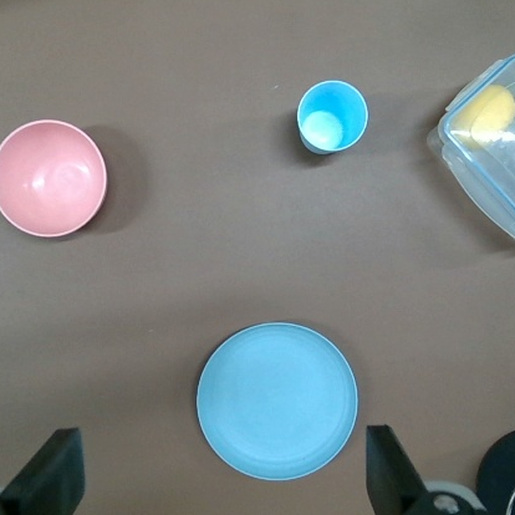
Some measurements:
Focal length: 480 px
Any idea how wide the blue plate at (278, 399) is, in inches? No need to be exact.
8 inches.
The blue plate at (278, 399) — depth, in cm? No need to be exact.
61 centimeters.
